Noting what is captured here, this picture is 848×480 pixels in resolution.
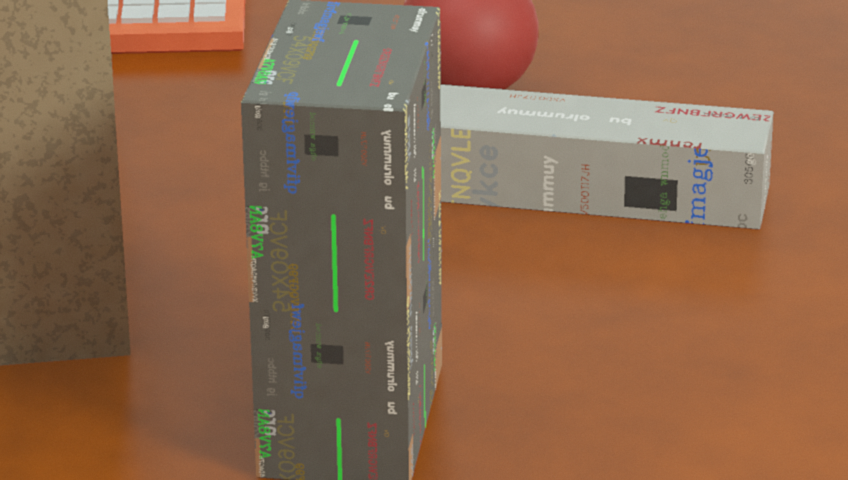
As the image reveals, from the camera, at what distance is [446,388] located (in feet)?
3.864

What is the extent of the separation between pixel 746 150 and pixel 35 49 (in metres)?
0.340

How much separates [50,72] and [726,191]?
13.07 inches

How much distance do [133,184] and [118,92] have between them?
0.105 metres

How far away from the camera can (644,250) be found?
1.284m

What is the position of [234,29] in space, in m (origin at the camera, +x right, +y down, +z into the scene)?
(-0.099, -0.110, 1.476)

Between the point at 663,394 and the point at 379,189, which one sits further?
the point at 663,394

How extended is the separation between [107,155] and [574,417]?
0.220 meters

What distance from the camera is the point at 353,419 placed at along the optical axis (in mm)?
1098

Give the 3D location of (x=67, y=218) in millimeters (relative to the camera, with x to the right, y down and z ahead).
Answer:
(-148, -9, 1169)

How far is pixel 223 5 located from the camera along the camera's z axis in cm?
149.3

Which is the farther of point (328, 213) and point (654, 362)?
point (654, 362)

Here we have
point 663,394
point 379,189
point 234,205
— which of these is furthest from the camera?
point 234,205

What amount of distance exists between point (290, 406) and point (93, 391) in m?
0.116

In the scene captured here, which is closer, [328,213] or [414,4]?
[328,213]

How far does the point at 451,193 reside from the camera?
4.343 ft

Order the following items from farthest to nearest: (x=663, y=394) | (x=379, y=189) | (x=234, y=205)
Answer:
(x=234, y=205), (x=663, y=394), (x=379, y=189)

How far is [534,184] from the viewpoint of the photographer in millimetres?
1313

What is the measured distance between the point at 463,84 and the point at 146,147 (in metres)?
0.160

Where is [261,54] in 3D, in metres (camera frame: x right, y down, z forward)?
(-0.085, -0.097, 1.479)

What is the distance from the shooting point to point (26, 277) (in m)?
1.180

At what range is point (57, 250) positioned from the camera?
3.857ft

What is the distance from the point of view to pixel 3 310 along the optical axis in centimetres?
118.5
